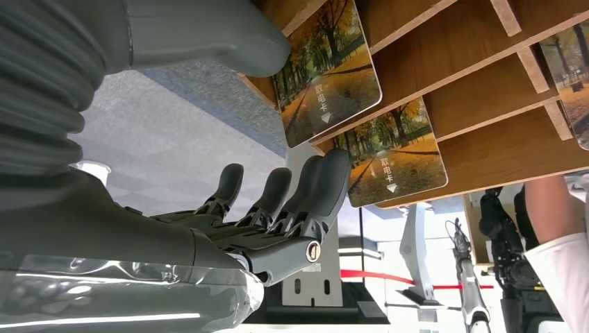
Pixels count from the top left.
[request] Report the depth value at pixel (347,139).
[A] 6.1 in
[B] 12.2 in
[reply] A
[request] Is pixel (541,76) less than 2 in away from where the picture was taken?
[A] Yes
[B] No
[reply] B
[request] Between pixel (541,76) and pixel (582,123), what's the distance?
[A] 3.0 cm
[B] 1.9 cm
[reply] B
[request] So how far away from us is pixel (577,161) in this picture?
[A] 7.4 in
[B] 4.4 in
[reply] B
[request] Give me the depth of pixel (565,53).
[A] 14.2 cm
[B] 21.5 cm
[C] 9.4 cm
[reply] C
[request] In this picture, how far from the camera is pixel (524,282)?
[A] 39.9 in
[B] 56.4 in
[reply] A
